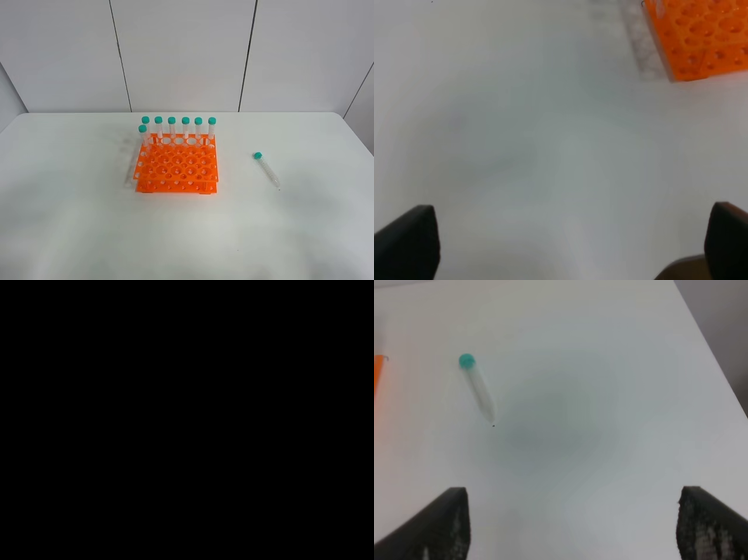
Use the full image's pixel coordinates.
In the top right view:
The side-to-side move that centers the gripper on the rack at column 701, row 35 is 14.2 centimeters right.
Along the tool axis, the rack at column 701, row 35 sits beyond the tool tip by 28.6 centimeters.
